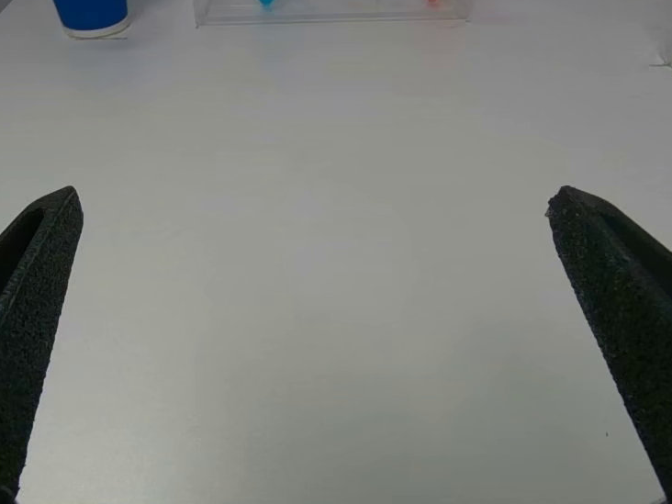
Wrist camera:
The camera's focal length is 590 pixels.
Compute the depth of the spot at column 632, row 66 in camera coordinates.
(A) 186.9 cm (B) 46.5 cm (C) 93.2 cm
(B)
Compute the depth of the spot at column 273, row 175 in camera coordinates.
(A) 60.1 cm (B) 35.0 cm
(B)
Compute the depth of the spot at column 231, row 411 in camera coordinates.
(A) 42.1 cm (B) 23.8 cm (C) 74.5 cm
(B)
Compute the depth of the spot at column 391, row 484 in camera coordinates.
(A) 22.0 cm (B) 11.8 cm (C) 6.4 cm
(A)
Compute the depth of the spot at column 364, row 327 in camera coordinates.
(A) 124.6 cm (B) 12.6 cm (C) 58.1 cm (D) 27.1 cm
(D)
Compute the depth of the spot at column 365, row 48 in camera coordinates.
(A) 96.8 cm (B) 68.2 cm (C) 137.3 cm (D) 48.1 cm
(D)
